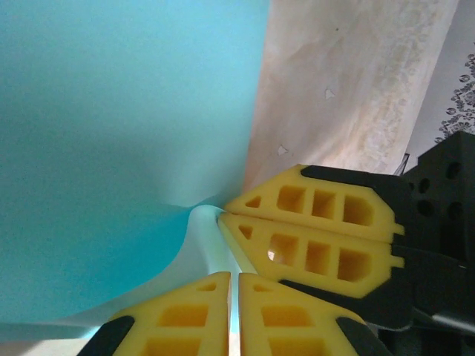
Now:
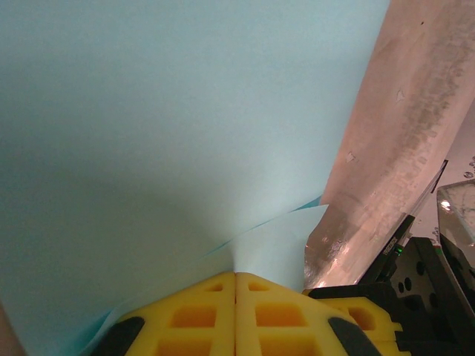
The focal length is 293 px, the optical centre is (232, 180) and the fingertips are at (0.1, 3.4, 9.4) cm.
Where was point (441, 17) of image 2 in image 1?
[359, 23]
